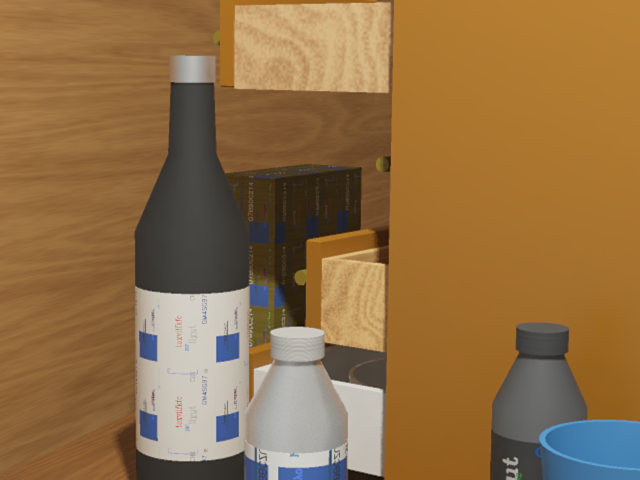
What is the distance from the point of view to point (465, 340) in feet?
2.676

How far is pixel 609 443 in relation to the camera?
0.696 metres

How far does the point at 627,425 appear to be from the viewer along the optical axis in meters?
0.695

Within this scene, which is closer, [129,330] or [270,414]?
[270,414]

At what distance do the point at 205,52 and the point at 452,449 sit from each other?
57.3cm

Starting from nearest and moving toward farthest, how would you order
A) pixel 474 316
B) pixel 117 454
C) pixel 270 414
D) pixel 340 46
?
pixel 270 414 < pixel 474 316 < pixel 340 46 < pixel 117 454

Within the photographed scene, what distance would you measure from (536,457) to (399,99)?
248 millimetres

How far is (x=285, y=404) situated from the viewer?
69.4 centimetres

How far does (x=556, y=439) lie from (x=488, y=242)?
0.519 ft

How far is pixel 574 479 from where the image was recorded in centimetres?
62.9

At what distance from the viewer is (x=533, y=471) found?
0.719m

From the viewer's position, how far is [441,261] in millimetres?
820

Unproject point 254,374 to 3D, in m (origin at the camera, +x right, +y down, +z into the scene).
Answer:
(-0.048, 0.099, 0.948)

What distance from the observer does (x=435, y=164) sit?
815mm

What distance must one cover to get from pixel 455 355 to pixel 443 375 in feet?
0.054

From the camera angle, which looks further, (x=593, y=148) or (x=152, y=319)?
(x=152, y=319)

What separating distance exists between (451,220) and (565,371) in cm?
13.4

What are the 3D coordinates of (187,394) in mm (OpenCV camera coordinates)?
(-86, 100, 829)

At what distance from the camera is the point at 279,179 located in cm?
107.8

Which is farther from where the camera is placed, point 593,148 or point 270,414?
point 593,148

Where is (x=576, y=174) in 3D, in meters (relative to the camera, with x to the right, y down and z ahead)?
(0.152, -0.039, 0.761)

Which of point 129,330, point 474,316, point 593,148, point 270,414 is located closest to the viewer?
point 270,414
